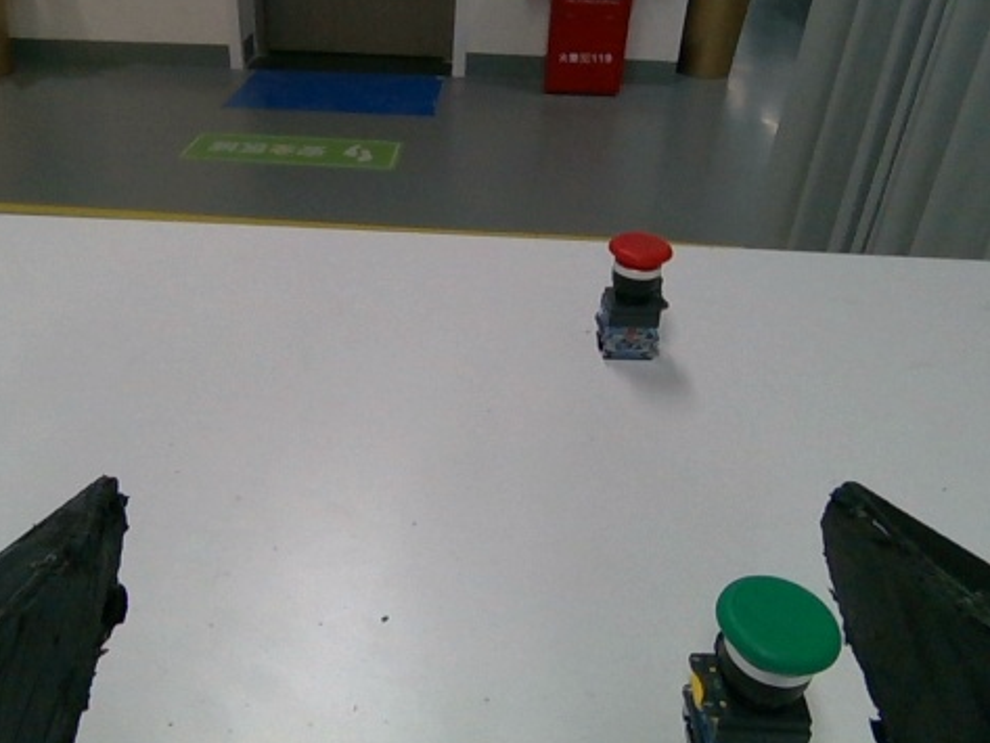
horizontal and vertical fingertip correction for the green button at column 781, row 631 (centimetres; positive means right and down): [+11, +14]
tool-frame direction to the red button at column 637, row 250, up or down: down
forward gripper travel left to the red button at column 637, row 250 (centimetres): 37
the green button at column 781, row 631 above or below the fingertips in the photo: below
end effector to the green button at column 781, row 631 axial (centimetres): 10
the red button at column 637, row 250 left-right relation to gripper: right
